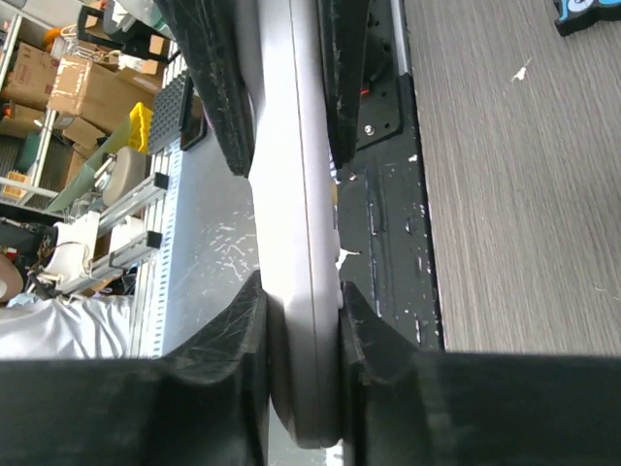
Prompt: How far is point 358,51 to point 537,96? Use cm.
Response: roughly 31.2 cm

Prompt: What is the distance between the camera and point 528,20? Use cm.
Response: roughly 36.1 cm

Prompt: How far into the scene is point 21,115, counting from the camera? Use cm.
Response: roughly 310.9 cm

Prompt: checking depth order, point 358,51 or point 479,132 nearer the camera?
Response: point 358,51

